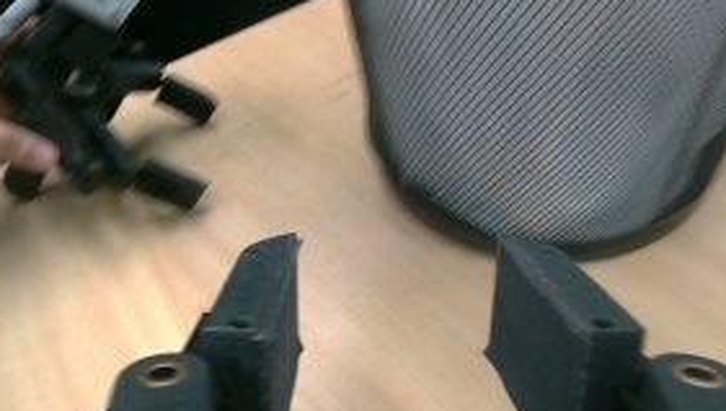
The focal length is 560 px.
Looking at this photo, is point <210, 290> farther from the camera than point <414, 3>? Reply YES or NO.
YES
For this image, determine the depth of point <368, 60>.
Roughly 26.5 centimeters
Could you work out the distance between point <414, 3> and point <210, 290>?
Roughly 18.2 centimeters
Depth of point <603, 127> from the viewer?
Roughly 22.6 centimeters
